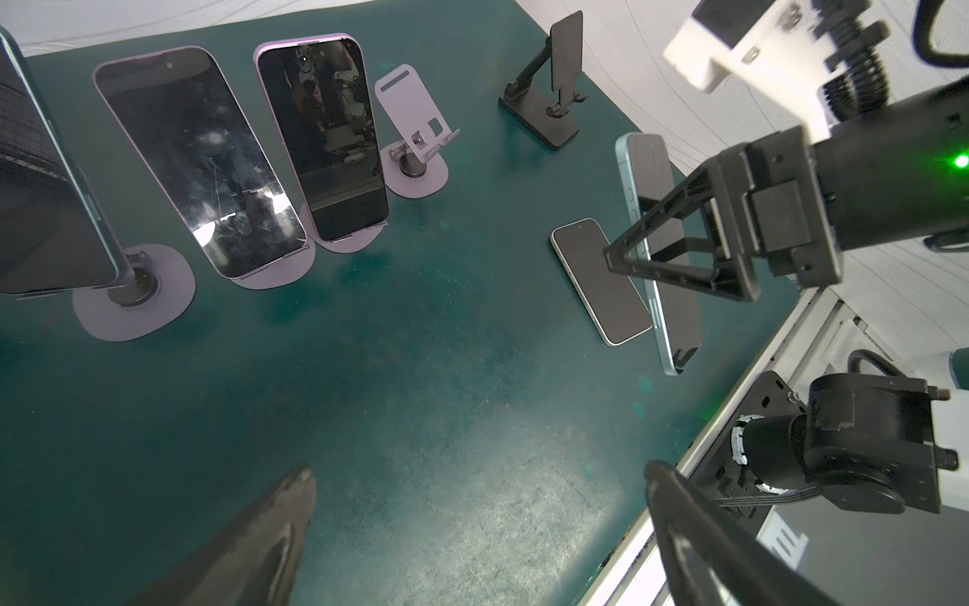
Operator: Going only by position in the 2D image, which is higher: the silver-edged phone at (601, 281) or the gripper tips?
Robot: the silver-edged phone at (601, 281)
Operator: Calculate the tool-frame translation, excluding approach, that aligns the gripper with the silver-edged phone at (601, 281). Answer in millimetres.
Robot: right by 152 mm, down by 83 mm
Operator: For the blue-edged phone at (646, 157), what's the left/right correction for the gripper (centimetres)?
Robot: right by 10.8 cm
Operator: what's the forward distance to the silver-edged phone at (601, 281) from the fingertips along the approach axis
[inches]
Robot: 12.0 in
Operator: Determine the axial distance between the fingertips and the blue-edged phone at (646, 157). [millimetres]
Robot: 160 mm
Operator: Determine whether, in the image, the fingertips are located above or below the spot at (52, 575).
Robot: above
